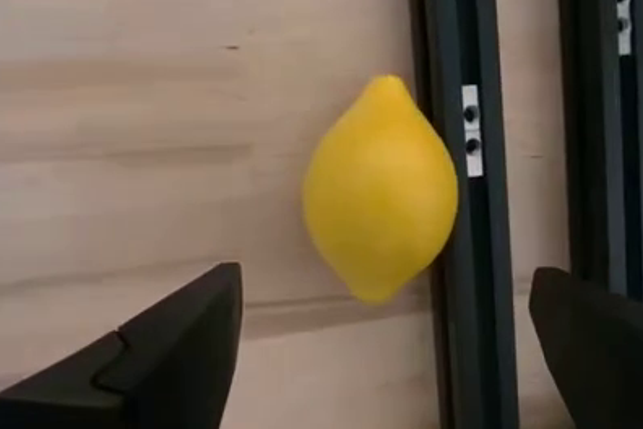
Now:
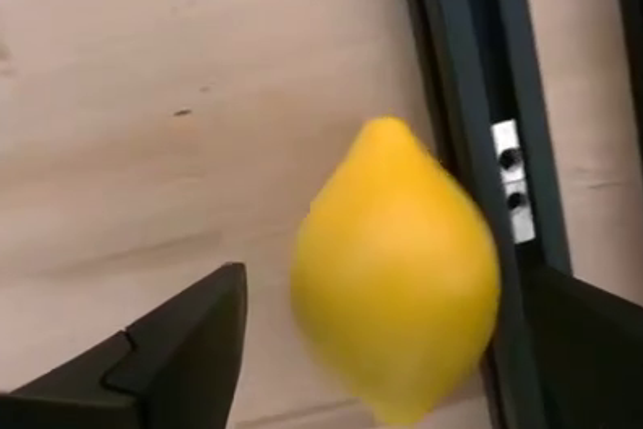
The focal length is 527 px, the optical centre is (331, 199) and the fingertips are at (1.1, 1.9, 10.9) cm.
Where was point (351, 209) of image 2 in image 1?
[355, 140]
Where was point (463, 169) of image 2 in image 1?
[437, 120]
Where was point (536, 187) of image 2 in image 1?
[487, 143]
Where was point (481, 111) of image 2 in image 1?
[455, 80]
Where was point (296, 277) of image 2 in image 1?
[306, 189]
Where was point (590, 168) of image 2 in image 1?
[528, 143]
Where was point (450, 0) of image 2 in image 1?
out of view
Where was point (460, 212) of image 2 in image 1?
[434, 151]
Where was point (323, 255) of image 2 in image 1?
[329, 175]
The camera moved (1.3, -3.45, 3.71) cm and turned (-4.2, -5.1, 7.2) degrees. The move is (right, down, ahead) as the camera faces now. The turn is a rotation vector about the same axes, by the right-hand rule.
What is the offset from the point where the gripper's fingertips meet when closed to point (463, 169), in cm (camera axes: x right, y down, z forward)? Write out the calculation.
Match in image 1: (437, 120)
Lens distortion: small
Without the rotation = (437, 120) rotated by (4.2, 5.1, -7.2) degrees = (475, 62)
Shift in y = 62 - 169 = -107 px
Pixels from centre = 62 - 199 = -137 px
Depth = (focal length * move down - pixels from centre * move ahead) / shift = (527 * (-3.45) - (-137) * 3.71) / (-107) = (-1818.15 - (-508.27)) / (-107) = -1309.88 / (-107) = 12.2 cm
Right of the camera = (x - centre x) * depth / focal length = (463 - 331) * 12.2 / 527 = 3.1 cm
Down from the camera = (y - centre y) * depth / focal length = (169 - 199) * 12.2 / 527 = -0.7 cm
From the fingertips = (right, down, depth) - fingertips = (3.1, -0.7, 12.2) - (1.1, 1.9, 10.9) = (2.0, -2.6, 1.3) cm
Would the fingertips close on that exact spot? no
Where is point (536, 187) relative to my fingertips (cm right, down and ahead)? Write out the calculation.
Match in image 1: (487, 143)
Lens distortion: small
Without the rotation = (487, 143) rotated by (4.2, 5.1, -7.2) degrees = (530, 78)
Shift in y = 78 - 187 = -109 px
Pixels from centre = 78 - 199 = -121 px
Depth = (focal length * move down - pixels from centre * move ahead) / shift = (527 * (-3.45) - (-121) * 3.71) / (-109) = (-1818.15 - (-448.91)) / (-109) = -1369.24 / (-109) = 12.6 cm
Right of the camera = (x - centre x) * depth / focal length = (536 - 331) * 12.6 / 527 = 4.9 cm
Down from the camera = (y - centre y) * depth / focal length = (187 - 199) * 12.6 / 527 = -0.3 cm
From the fingertips = (right, down, depth) - fingertips = (4.9, -0.3, 12.6) - (1.1, 1.9, 10.9) = (3.8, -2.2, 1.7) cm
Would the fingertips close on that exact spot? no
